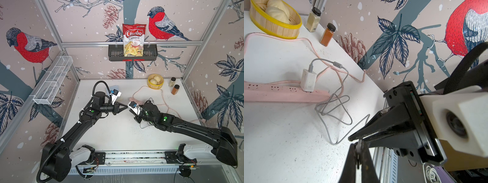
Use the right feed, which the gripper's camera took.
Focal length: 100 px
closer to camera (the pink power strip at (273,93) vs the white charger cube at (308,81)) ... pink power strip
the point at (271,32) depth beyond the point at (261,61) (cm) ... 6.1
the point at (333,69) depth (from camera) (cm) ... 50.8
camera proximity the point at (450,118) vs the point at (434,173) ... point at (450,118)
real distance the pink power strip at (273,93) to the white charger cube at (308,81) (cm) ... 8.9
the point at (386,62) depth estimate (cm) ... 72.8
